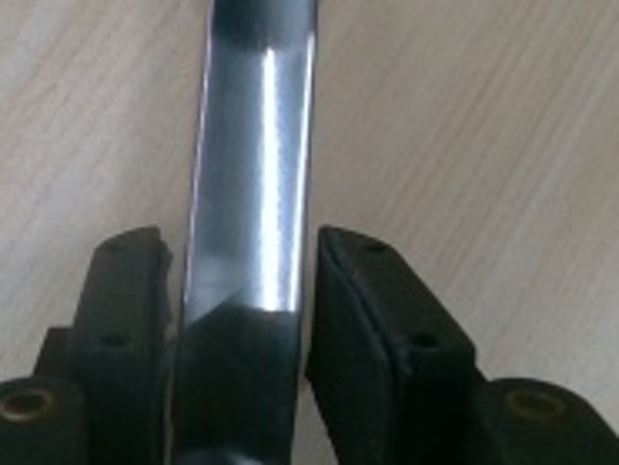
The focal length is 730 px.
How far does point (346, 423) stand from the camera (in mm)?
85

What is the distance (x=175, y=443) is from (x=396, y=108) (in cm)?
6.9

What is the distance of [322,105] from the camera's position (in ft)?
0.40

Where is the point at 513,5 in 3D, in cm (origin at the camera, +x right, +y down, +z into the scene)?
(3.5, -4.0, 13.7)

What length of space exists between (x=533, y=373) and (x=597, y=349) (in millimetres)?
12

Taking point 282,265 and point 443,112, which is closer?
point 282,265

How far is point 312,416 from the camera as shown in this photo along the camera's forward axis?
0.316ft

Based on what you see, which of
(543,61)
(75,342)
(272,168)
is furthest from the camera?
(543,61)

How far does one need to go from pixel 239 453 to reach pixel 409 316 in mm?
26

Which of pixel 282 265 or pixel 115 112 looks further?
pixel 115 112

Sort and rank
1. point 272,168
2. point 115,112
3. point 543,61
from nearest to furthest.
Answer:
point 272,168 < point 115,112 < point 543,61

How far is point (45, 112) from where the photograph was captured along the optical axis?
0.11 m

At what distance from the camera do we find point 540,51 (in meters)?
0.14

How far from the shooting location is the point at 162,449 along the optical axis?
79mm

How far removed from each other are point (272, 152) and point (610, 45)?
0.262ft

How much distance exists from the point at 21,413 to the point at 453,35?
0.10 meters

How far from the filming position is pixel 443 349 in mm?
74

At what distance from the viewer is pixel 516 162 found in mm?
131

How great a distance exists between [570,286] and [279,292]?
62 mm

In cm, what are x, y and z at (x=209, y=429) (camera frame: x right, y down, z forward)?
(-1.2, 2.3, 8.4)

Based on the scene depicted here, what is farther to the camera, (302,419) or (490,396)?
(302,419)

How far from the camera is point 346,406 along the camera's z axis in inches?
3.34

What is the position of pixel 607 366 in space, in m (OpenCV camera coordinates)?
(0.047, 0.022, 0.130)
